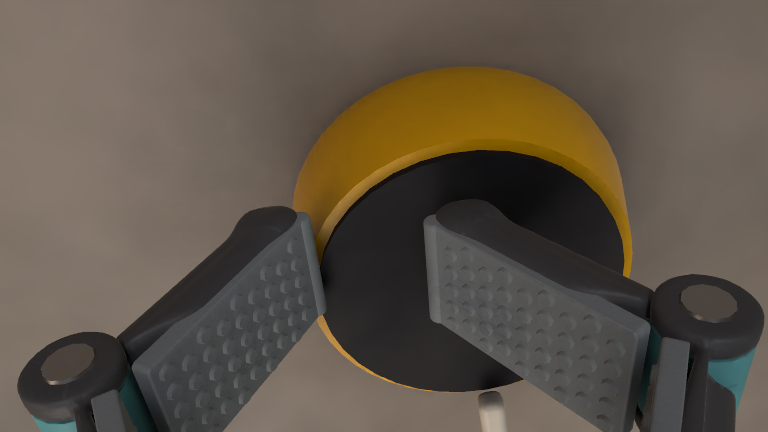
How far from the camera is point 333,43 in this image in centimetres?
13.9

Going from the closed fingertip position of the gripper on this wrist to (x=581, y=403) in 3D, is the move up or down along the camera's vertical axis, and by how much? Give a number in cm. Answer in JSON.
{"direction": "down", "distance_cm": 2.4}

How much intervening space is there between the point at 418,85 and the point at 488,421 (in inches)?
3.12

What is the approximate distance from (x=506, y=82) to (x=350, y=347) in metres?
0.068

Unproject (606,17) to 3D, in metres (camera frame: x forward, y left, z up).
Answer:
(0.139, -0.046, 0.041)

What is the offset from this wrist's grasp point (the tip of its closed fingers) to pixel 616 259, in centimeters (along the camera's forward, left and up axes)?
(0.6, -5.0, -0.2)

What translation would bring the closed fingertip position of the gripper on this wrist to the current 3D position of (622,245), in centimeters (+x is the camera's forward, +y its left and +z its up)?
(0.4, -5.1, 0.1)

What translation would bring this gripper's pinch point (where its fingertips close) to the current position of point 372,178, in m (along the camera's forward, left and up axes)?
(-0.006, 0.001, 0.014)

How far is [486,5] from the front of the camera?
0.448ft

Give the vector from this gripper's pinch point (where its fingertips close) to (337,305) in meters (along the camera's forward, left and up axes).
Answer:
(0.009, 0.009, -0.012)

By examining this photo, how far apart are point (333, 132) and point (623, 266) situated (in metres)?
0.068

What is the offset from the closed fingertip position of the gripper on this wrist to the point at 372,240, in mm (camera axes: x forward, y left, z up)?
(0, 1, 2)

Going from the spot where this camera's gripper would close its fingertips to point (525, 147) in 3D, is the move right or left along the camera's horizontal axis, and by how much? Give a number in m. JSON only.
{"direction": "right", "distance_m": 0.028}

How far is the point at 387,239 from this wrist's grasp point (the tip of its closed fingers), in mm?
3

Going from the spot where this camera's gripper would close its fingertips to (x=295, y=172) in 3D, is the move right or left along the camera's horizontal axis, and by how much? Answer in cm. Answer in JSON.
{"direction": "left", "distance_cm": 2.0}

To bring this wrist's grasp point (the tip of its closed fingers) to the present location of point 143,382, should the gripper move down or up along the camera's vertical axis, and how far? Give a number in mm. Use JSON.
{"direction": "down", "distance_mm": 18}

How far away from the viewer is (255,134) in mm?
150

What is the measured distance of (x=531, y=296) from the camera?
10.8 centimetres

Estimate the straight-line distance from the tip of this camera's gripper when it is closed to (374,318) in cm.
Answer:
2.0

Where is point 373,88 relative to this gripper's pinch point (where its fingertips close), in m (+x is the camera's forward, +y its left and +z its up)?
(0.009, 0.001, 0.035)
